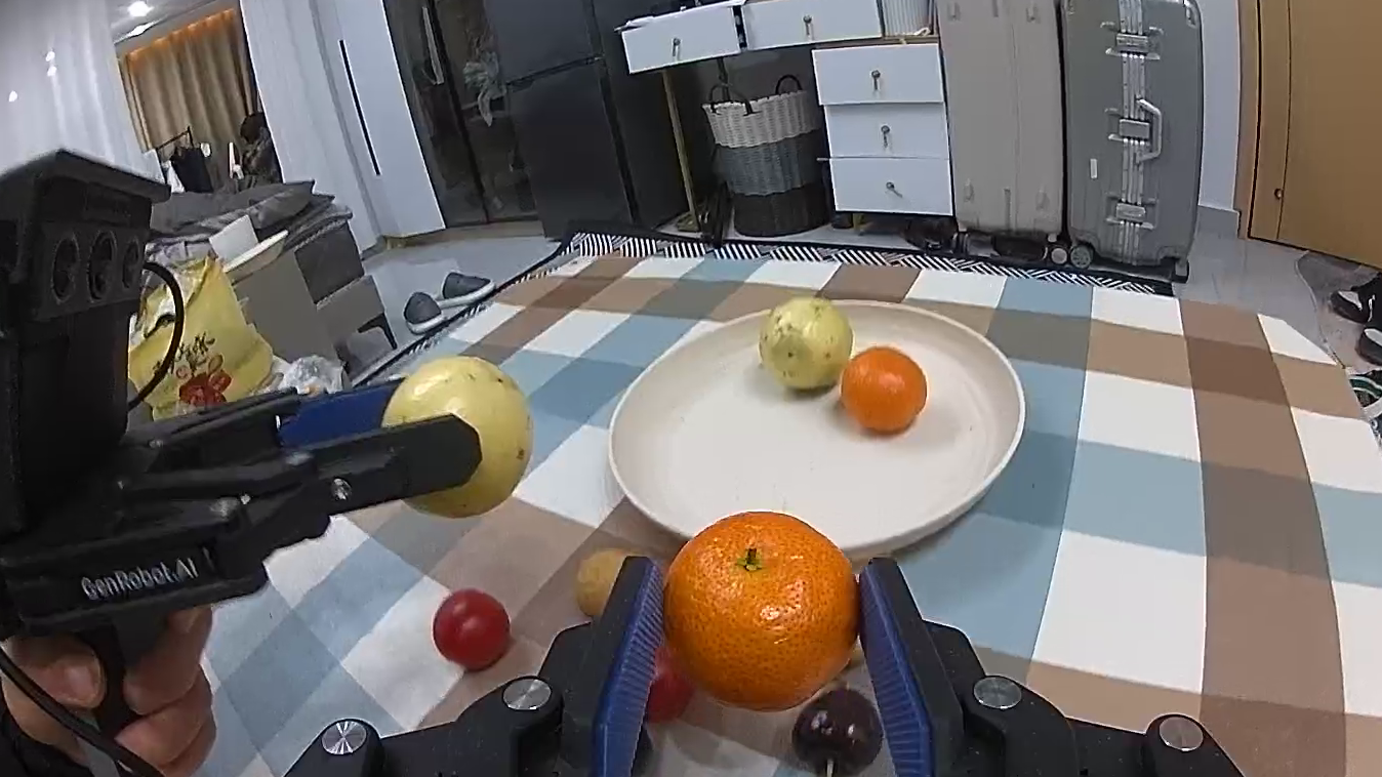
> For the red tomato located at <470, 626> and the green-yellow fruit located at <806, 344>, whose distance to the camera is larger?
The green-yellow fruit
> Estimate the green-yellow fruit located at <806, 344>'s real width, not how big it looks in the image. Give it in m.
Approx. 0.051 m
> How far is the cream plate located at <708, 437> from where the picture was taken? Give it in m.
Approx. 0.342 m
